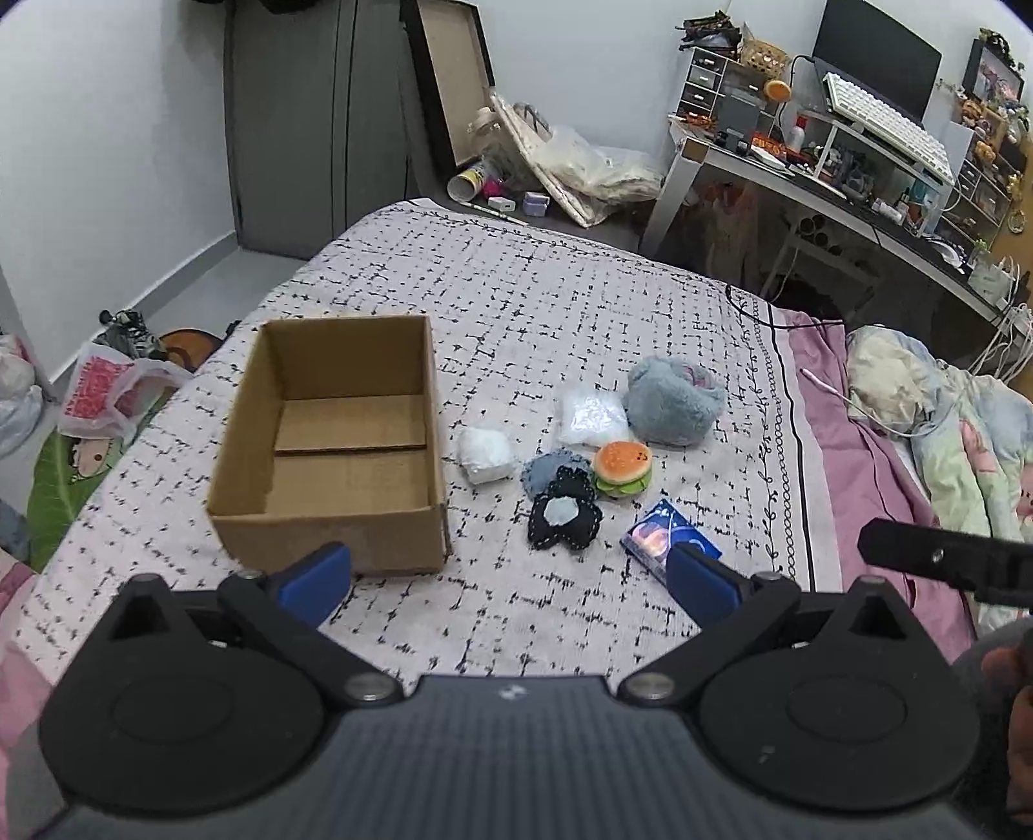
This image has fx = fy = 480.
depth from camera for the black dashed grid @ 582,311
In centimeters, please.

60.7 centimeters or so.

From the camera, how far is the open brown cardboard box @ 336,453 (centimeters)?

About 40.2 centimeters.

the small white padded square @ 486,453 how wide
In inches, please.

I'd put it at 1.9 inches.

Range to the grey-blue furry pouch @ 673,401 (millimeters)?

About 409 millimeters from the camera.

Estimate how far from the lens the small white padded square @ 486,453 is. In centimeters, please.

Somewhere near 39.1 centimeters.

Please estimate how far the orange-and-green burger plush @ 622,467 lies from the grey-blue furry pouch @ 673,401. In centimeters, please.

~8.4 centimeters

